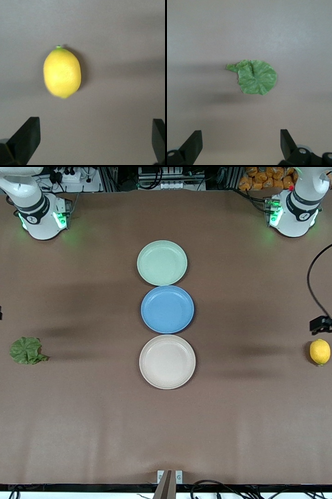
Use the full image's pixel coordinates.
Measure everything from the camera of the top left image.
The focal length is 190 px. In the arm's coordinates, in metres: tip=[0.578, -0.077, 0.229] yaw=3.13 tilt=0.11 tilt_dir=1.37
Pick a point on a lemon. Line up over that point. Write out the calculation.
Lemon: pixel (62, 72)
Where the gripper would land: (105, 65)
Error right in the image ≈ -0.069 m
Error up in the image ≈ 0.006 m (measured parallel to the ground, though from here the point appears below the landing spot)
Image right, in the arm's axes = (cos(yaw), sin(yaw)) = (cos(3.13), sin(3.13)) = (-1.000, 0.012)
Image up, in the arm's axes = (-sin(yaw), cos(yaw)) = (-0.012, -1.000)
Move = error right × image right + error up × image up = -0.069 × (-1.000, 0.012) + 0.006 × (-0.012, -1.000) = (0.069, -0.007) m
Target = tip + move = (0.578, -0.077) + (0.069, -0.007) = (0.647, -0.084) m
Distance to move = √(0.069² + (-0.007)²) = 0.069 m
Lined up to begin with (within 0.02 m)? 0.069 ≥ 0.02, so no
